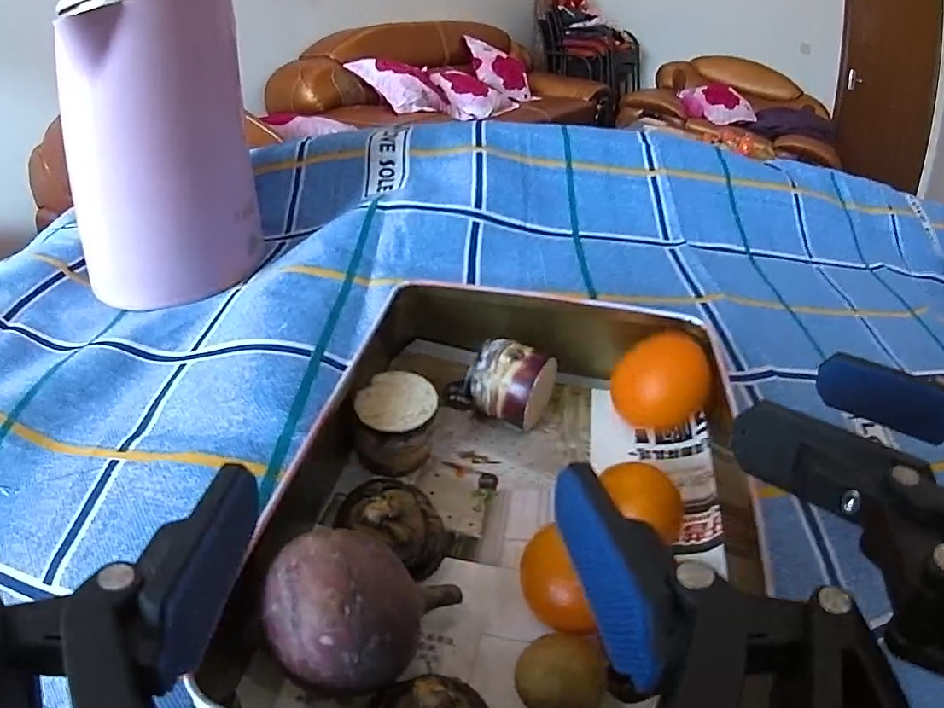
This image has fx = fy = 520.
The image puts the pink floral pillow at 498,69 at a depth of 2748 mm.
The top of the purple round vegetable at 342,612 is 49 mm above the tabletop.
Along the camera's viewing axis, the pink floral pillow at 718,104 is 2634 mm out.
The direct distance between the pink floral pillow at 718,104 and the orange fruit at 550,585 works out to 3530 mm.
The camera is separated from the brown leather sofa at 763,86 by 2701 mm.
